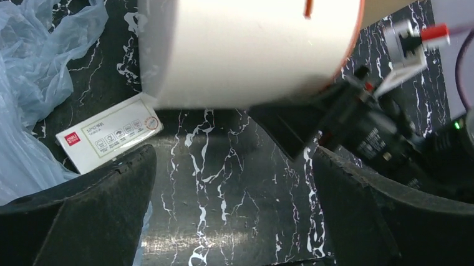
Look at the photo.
the trash bag at pixel (x=27, y=51) from gripper fingertips (cm) = 29.1
